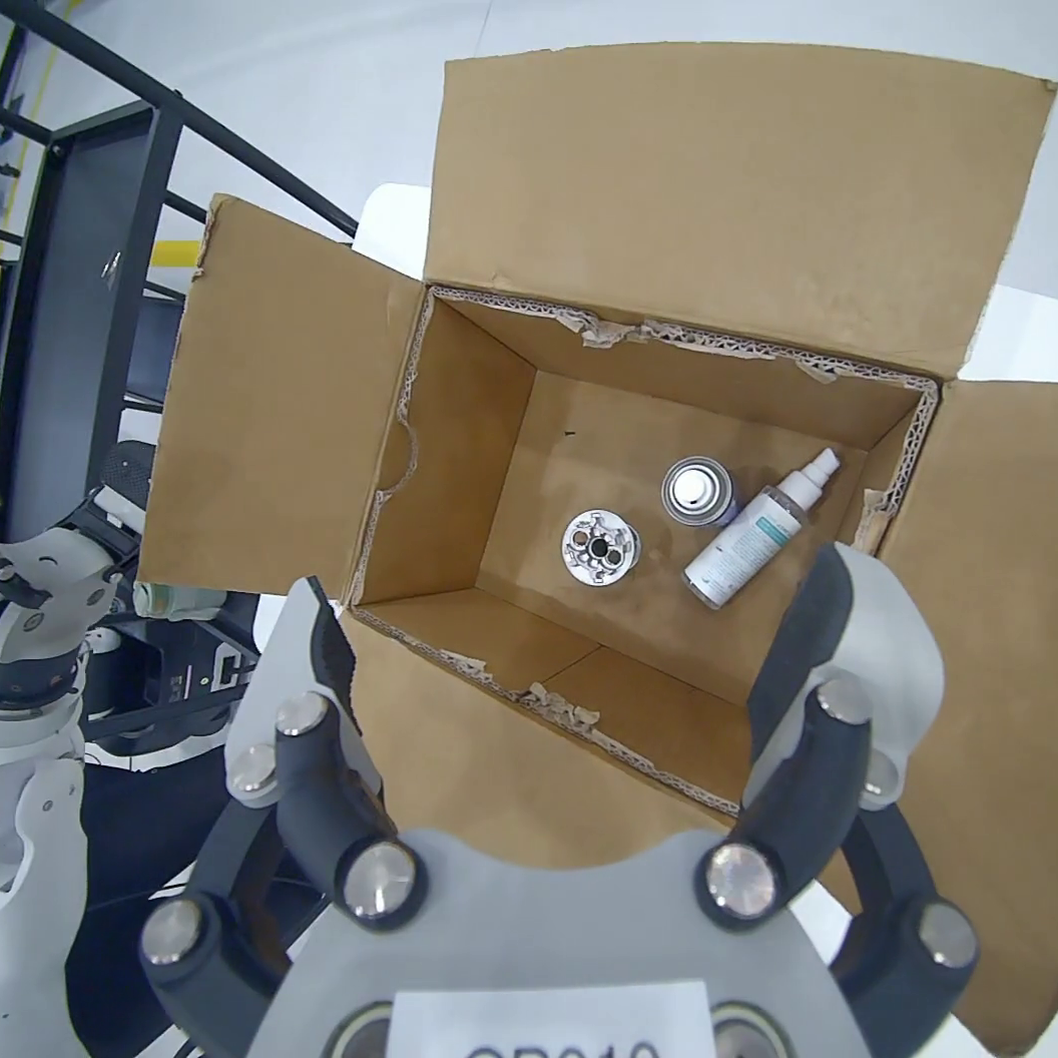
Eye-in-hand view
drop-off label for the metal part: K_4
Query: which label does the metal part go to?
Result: The metal part goes to K_4.
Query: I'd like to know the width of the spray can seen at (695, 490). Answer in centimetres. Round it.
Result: 5 cm, roughly.
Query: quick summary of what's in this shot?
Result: A two-fingered gripper is over an open cardboard box holding a spray bottle, a can with a white top and a round silvery metal part, with robot parts and a dark metal frame off to the left.
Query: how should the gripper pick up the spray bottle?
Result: Grip it around the middle of its body and keep off the nozzle so it doesn't spray.
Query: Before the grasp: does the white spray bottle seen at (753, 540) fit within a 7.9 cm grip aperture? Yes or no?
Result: Yes
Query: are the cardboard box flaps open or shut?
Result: The flaps are open and folded outward.
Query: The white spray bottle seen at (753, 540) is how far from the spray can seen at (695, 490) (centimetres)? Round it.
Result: Straight line: 6 cm.
